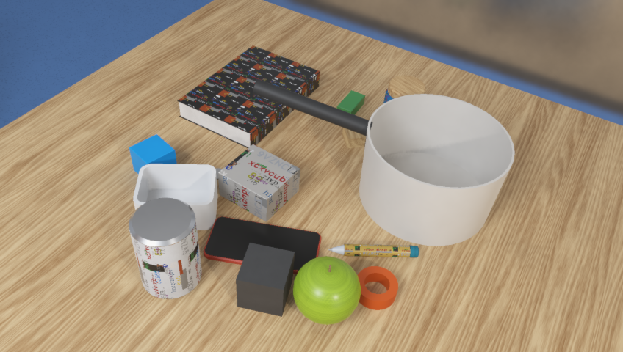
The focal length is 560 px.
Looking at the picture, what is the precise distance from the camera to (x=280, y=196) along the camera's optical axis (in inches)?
31.07

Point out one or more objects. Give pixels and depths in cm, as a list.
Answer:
- block (152, 152): 80.8 cm
- can (166, 247): 61.7 cm

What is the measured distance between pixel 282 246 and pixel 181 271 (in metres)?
0.147

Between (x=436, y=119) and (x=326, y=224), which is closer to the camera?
(x=326, y=224)

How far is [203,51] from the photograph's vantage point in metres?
1.094

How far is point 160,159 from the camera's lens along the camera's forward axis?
806mm

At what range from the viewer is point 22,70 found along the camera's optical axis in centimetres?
237.8

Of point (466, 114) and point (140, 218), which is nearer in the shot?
point (140, 218)

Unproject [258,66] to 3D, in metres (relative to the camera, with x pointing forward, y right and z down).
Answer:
(1.010, -0.094, -0.197)

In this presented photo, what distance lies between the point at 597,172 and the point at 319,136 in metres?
0.454

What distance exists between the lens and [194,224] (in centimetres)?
64.0

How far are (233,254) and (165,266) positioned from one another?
11.5cm

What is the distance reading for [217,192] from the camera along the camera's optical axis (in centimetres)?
80.6

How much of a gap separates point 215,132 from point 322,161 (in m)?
0.184

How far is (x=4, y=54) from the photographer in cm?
245.5

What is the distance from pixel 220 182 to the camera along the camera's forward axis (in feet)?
2.621

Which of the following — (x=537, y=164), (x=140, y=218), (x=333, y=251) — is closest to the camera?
(x=140, y=218)

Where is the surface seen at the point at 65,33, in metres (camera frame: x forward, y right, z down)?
(2.611, -1.143, -0.663)
